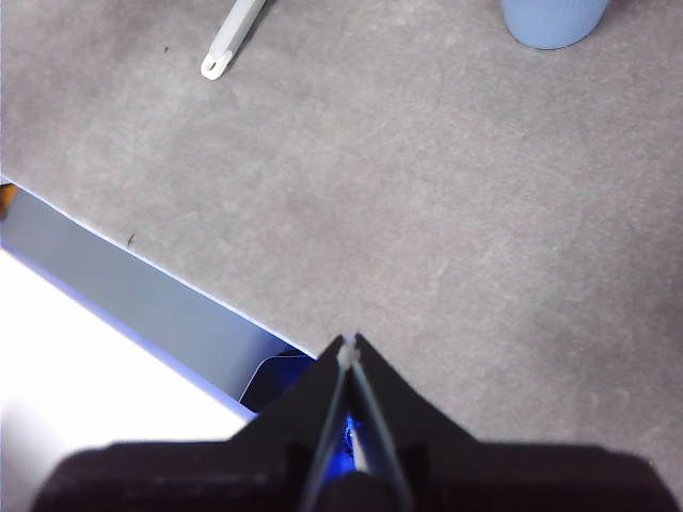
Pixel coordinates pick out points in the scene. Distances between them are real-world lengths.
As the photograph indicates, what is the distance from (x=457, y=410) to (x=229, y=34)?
30.4cm

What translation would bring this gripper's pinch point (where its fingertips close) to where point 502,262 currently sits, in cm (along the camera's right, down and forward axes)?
(8.6, -2.1, 13.7)

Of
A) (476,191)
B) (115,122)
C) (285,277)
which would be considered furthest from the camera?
(115,122)

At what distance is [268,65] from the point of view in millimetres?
353

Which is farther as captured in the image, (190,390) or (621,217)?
(190,390)

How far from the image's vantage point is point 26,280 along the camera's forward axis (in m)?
0.378

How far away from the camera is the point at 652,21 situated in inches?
10.89

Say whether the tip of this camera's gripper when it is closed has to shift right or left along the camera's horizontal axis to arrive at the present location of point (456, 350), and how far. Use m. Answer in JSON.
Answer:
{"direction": "right", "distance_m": 0.059}

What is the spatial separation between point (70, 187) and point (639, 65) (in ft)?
1.327

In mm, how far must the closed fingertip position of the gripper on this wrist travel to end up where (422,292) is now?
153

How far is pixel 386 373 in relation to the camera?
10.6 cm

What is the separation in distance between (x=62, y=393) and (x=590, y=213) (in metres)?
0.364

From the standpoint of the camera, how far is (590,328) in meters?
0.250

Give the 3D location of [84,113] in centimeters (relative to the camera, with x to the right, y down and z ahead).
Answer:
(-21.8, -11.6, 39.9)

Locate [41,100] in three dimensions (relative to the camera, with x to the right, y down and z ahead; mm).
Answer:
(-268, -134, 419)

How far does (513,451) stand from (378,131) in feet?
0.906

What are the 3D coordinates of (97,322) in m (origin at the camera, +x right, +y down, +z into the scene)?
(-0.181, 0.049, 0.348)

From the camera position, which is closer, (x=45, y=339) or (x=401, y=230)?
(x=401, y=230)

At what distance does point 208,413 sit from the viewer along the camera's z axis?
12.00 inches

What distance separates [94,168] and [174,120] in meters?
0.077

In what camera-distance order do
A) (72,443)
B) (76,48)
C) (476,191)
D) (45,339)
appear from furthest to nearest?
(76,48) → (45,339) → (72,443) → (476,191)

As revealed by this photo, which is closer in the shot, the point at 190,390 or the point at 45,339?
the point at 190,390

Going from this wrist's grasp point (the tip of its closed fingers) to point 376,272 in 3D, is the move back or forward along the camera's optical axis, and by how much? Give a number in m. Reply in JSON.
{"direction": "forward", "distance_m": 0.158}

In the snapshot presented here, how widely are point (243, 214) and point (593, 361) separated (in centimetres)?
22.9

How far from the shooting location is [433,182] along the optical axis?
294mm

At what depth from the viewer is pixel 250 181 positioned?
335 millimetres

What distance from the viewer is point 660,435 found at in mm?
230
